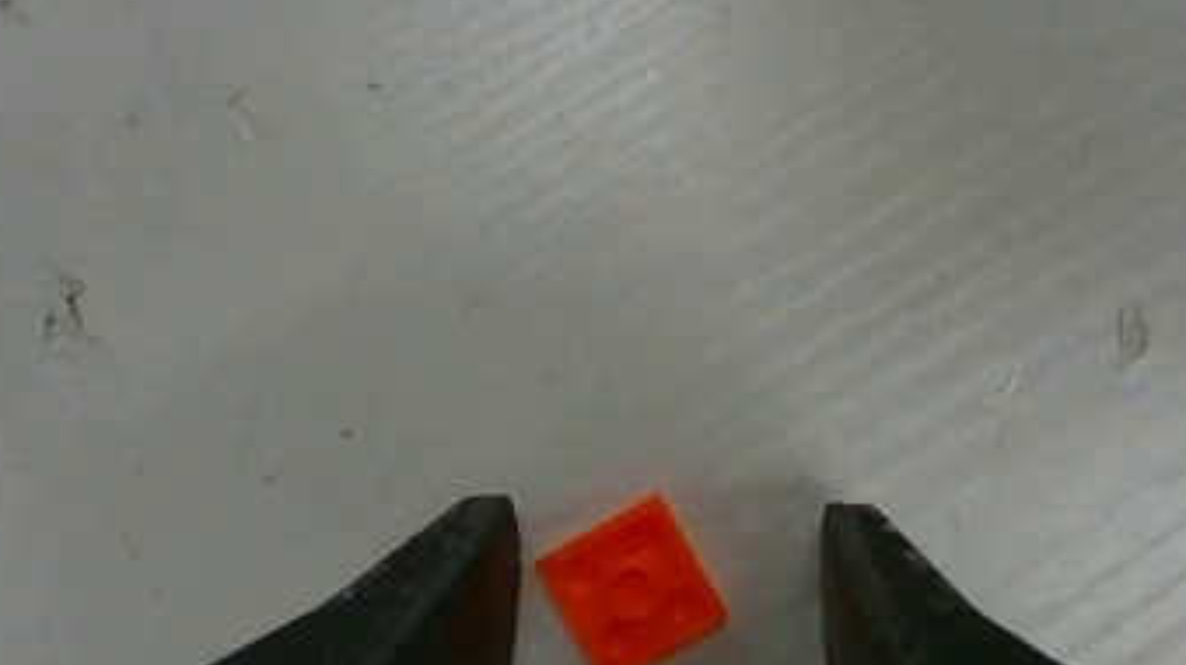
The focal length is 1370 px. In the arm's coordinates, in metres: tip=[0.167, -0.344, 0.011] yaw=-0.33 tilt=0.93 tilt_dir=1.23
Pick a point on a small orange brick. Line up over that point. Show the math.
Small orange brick: pixel (627, 582)
Spot straight below the gripper: (687, 529)
Gap right in the picture ≈ -0.007 m
Gap up in the picture ≈ -0.007 m
Picture right, in the arm's axes = (cos(yaw), sin(yaw)) = (cos(-0.33), sin(-0.33)) = (0.946, -0.324)
Picture up, in the arm's axes = (-sin(yaw), cos(yaw)) = (0.324, 0.946)
Move = gap right × picture right + gap up × picture up = -0.007 × (0.946, -0.324) + (-0.007) × (0.324, 0.946) = (-0.009, -0.004) m
Target = tip + move = (0.167, -0.344) + (-0.009, -0.004) = (0.158, -0.348) m
Length of the move = √((-0.009)² + (-0.004)²) = 0.010 m
Lined up before moving (within 0.02 m)? 0.010 < 0.02, so yes
